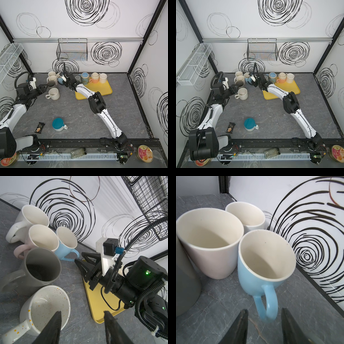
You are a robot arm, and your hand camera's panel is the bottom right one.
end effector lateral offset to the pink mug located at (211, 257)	62mm left
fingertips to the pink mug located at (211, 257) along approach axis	41mm
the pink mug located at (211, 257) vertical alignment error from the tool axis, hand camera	39mm up
